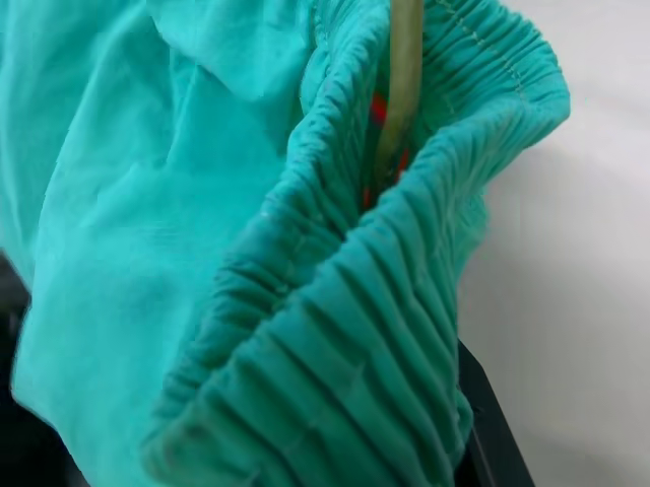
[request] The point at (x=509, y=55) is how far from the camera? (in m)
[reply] The range from the camera to the point at (x=509, y=55) is 0.078 m.
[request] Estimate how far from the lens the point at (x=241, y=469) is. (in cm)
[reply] From the lens, the point at (x=241, y=469) is about 5.4 cm away.
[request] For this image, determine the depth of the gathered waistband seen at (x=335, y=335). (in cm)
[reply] The z-distance from the camera to the gathered waistband seen at (x=335, y=335) is 5.9 cm.
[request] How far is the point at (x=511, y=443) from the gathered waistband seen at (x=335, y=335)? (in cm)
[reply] The real-world distance between the point at (x=511, y=443) and the gathered waistband seen at (x=335, y=335) is approximately 3.3 cm.
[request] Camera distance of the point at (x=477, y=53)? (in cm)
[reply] Along the camera's viewing axis, the point at (x=477, y=53) is 7.9 cm out.
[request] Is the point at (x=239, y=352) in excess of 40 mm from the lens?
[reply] Yes.
